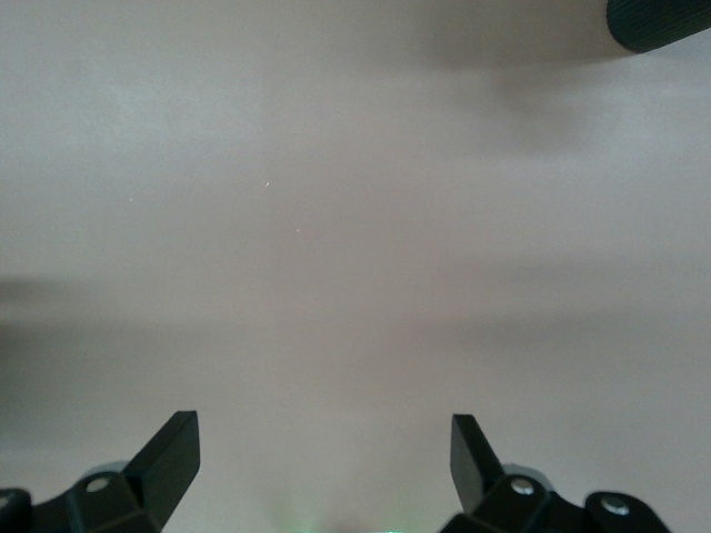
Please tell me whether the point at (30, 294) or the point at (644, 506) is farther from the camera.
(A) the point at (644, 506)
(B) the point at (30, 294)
(B)
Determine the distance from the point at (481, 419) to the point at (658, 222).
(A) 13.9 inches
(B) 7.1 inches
(A)
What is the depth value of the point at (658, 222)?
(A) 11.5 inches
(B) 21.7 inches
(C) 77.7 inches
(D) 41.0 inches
(B)
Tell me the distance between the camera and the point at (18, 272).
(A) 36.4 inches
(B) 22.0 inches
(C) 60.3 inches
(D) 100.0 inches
(B)
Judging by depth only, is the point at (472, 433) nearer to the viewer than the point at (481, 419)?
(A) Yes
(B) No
(A)
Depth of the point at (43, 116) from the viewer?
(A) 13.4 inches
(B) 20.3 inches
(B)
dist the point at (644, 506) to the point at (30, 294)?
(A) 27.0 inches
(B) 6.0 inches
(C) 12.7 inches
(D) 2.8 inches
(A)
